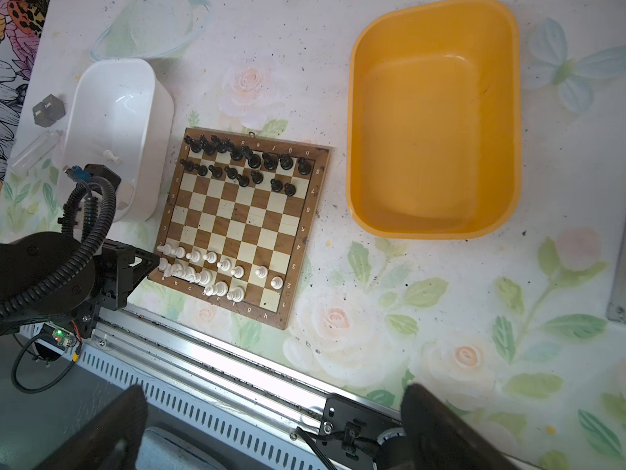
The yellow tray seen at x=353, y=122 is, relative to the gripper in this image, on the right.
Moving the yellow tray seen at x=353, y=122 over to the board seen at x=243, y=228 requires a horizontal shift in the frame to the left.
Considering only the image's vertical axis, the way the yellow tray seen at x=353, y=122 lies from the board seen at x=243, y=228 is up.
